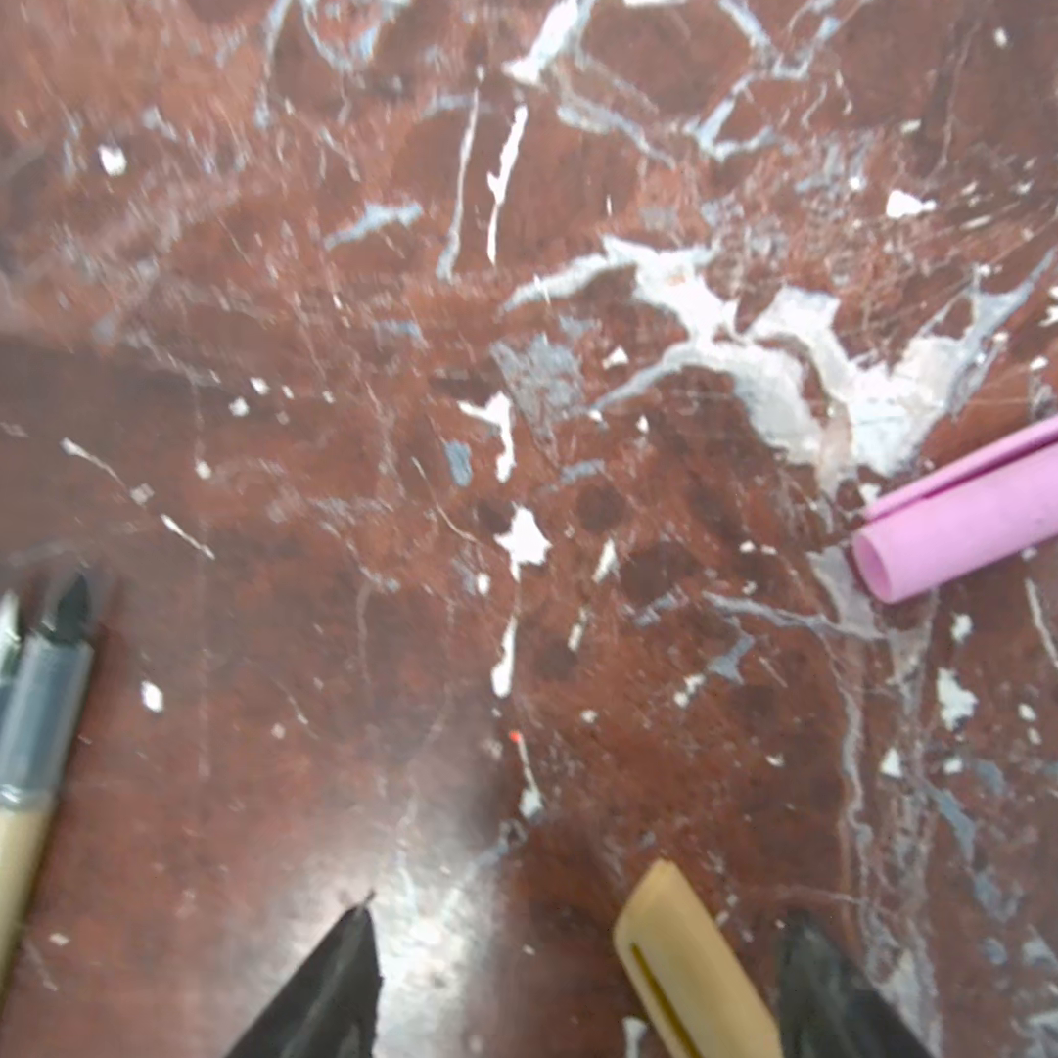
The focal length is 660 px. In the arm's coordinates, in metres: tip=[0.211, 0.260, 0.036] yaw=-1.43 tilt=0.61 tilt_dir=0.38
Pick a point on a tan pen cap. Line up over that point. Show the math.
Tan pen cap: pixel (690, 986)
Spot straight below the gripper: (584, 873)
Gap right in the image ≈ 0.019 m
Gap up in the image ≈ -0.016 m
Image right, in the arm's axes = (cos(yaw), sin(yaw)) = (cos(-1.43), sin(-1.43)) = (0.140, -0.990)
Image up, in the arm's axes = (-sin(yaw), cos(yaw)) = (0.990, 0.140)
Move = gap right · image right + gap up · image up = 0.019 · (0.140, -0.990) + (-0.016) · (0.990, 0.140) = (-0.013, -0.021) m
Target = tip + move = (0.211, 0.260) + (-0.013, -0.021) = (0.198, 0.239) m
Length of the move = √((-0.013)² + (-0.021)²) = 0.025 m
Lined up to begin with (within 0.02 m)? 0.025 ≥ 0.02, so no
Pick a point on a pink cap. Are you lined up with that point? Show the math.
Pink cap: pixel (1039, 494)
Spot straight below the gripper: (584, 873)
Gap right in the image ≈ 0.078 m
Gap up in the image ≈ 0.063 m
Image right, in the arm's axes = (cos(yaw), sin(yaw)) = (cos(-1.43), sin(-1.43)) = (0.140, -0.990)
Image up, in the arm's axes = (-sin(yaw), cos(yaw)) = (0.990, 0.140)
Move = gap right · image right + gap up · image up = 0.078 · (0.140, -0.990) + 0.063 · (0.990, 0.140) = (0.073, -0.068) m
Target = tip + move = (0.211, 0.260) + (0.073, -0.068) = (0.284, 0.192) m
Length of the move = √(0.073² + (-0.068)²) = 0.100 m
Lined up (within 0.02 m)? 0.100 ≥ 0.02, so no
